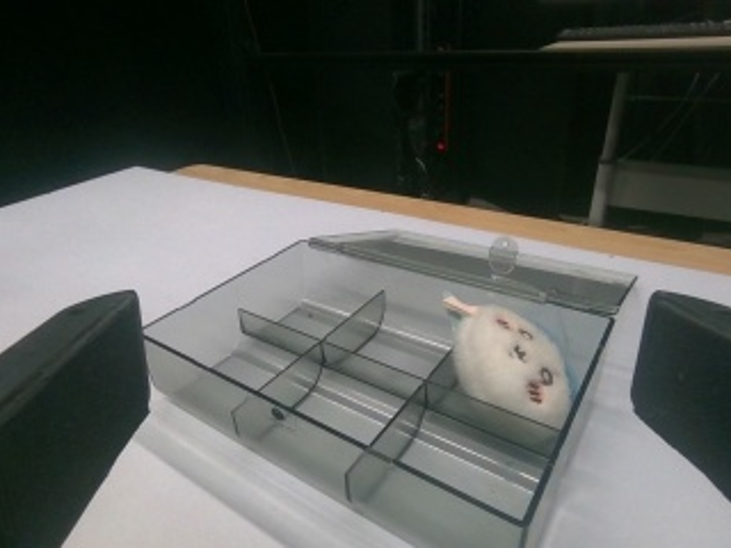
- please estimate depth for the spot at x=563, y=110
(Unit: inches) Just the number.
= 66.2
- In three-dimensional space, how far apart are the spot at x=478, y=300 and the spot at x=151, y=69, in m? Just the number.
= 0.989
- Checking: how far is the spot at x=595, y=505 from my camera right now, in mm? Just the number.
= 193
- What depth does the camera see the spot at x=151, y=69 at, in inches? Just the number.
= 39.1
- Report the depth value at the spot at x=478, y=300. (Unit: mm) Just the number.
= 258
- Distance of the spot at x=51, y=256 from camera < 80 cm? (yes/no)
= Yes
